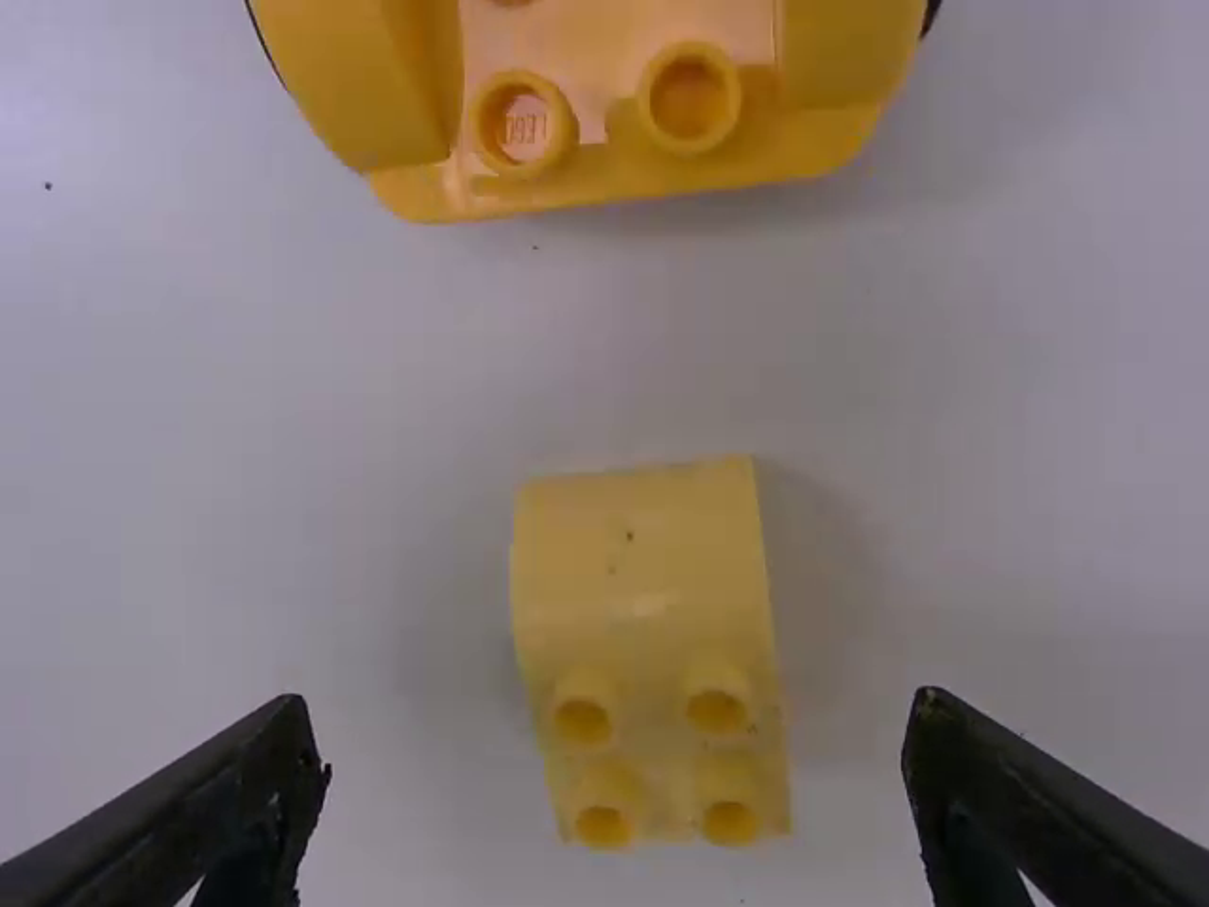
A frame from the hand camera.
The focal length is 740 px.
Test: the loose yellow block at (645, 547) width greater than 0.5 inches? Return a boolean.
True
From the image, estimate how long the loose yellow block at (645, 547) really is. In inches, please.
About 1.8 inches.
